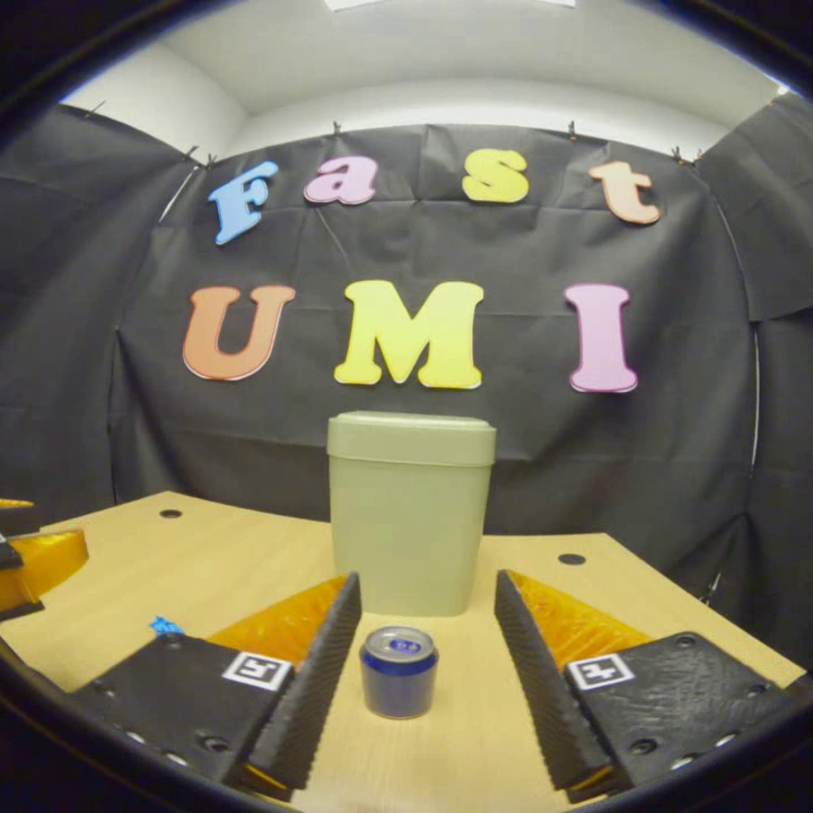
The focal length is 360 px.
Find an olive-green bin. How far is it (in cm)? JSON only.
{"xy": [409, 512], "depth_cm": 41.0}
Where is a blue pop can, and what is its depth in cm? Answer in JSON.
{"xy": [399, 672], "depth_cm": 18.0}
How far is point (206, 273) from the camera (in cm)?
83.9
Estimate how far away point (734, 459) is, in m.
0.702
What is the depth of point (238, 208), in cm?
84.9
